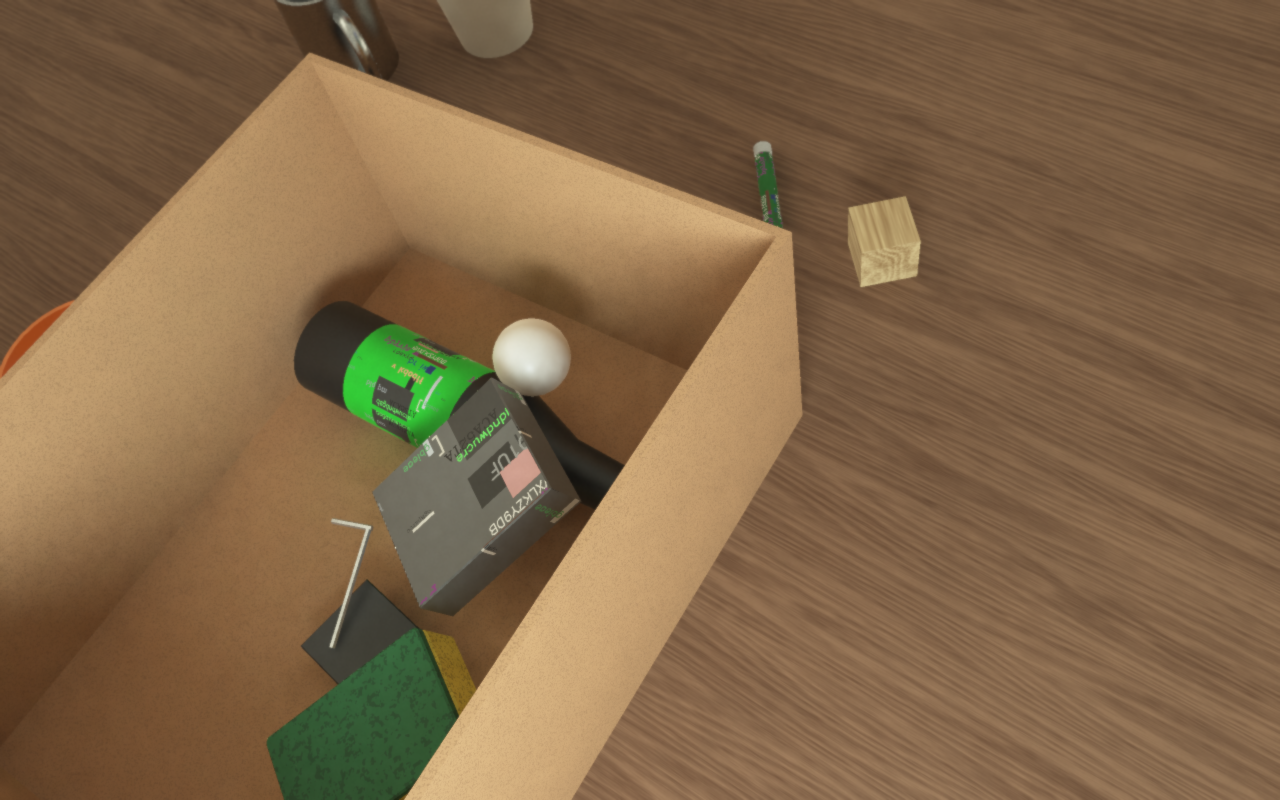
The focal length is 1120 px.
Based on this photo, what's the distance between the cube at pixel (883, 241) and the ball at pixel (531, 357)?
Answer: 22.4 centimetres
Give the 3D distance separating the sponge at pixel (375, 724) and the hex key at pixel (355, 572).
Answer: 9.9 centimetres
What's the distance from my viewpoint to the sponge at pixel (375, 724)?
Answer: 53.2 centimetres
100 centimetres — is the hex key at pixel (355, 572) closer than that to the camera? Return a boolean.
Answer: true
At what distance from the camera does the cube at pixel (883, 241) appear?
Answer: 66.1 centimetres
